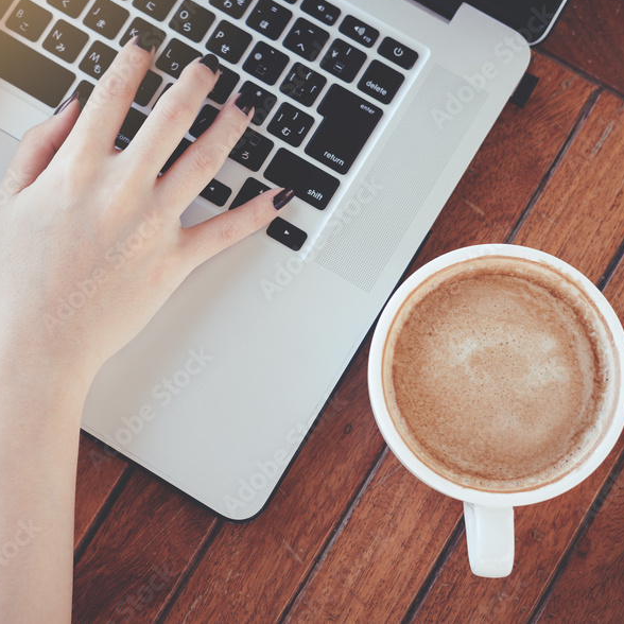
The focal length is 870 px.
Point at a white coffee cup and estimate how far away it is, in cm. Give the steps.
Location: (483, 502)
Edges: (492, 575), (502, 244)
Size in pixels = √((502 − 492)² + (575 − 244)²) = 331 px
Real size ≈ 11.4 cm
Distance = focal length × real size ÷ size in pixels = 870 × 11.4 ÷ 331 = 30.0 cm
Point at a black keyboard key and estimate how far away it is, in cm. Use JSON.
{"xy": [11, 59], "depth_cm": 33.6}
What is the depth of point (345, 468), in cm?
36.5
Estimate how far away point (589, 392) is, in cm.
31.4
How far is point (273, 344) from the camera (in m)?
0.32
